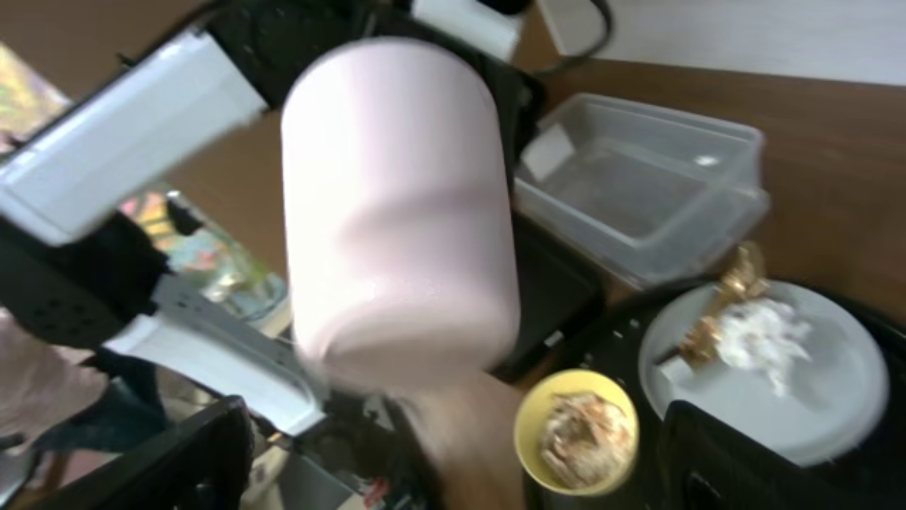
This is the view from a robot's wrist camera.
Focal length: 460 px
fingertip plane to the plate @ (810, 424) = 22 cm
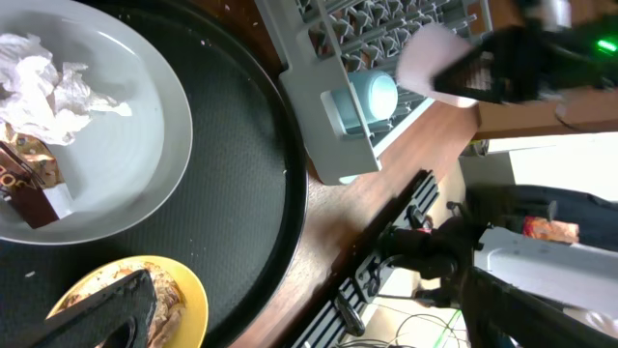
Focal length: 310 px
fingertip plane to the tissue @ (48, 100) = 15 cm
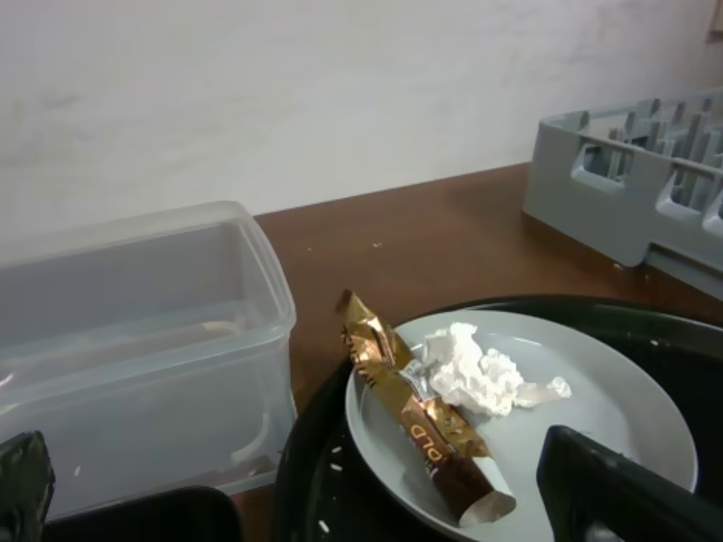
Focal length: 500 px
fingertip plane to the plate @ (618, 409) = 17 cm
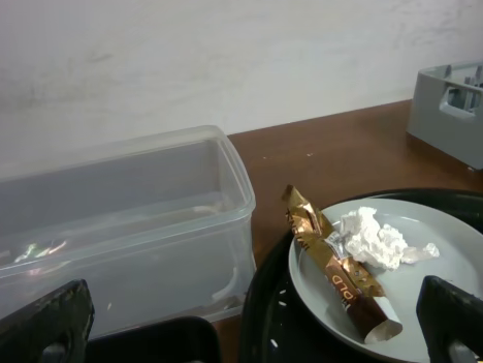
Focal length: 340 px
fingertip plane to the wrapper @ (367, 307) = 12 cm
